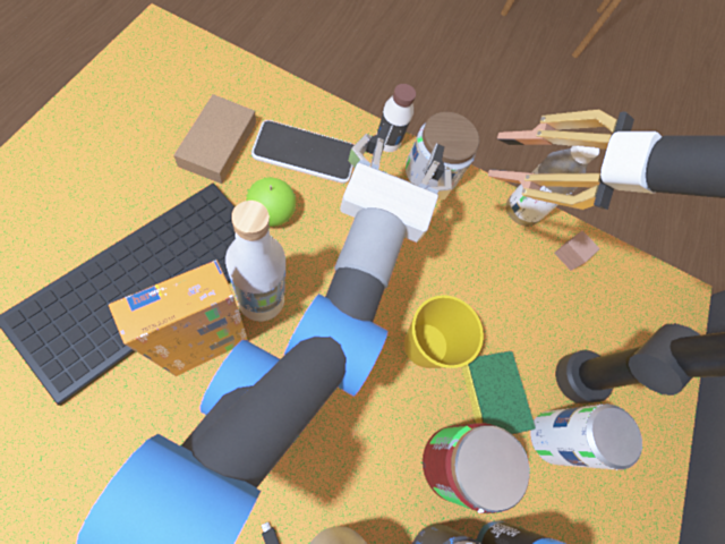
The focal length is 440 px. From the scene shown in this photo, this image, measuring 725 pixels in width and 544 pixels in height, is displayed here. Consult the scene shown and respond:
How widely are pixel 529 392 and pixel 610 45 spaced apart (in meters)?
2.161

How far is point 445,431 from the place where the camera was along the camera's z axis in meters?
0.520

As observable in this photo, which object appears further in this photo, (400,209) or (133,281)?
(133,281)

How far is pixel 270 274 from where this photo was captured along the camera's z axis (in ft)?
1.445

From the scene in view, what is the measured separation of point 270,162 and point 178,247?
18.5cm

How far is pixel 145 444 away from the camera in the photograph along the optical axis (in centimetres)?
26.1

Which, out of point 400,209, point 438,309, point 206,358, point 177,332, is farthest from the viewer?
point 438,309

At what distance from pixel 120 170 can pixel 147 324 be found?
0.349m

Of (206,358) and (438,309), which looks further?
(438,309)

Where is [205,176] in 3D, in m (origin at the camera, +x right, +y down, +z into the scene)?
(-0.222, -0.136, 0.626)

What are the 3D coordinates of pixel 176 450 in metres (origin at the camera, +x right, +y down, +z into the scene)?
(-0.114, 0.109, 0.270)

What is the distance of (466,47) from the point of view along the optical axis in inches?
75.89

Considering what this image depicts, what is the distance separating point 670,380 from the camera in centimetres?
44.9

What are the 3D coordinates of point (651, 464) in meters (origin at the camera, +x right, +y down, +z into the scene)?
(0.389, 0.258, 0.594)

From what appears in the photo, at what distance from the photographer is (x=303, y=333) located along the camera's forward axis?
39.1cm

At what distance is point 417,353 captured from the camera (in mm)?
523

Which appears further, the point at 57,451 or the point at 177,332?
the point at 57,451

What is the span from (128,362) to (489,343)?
1.525ft

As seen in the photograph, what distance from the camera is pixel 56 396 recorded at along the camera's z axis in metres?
0.489

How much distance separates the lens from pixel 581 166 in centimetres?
57.2

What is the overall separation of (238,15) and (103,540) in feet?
6.438

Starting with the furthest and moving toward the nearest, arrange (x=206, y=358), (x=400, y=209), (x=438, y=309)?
(x=438, y=309) → (x=206, y=358) → (x=400, y=209)

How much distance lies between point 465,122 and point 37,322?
0.597 meters
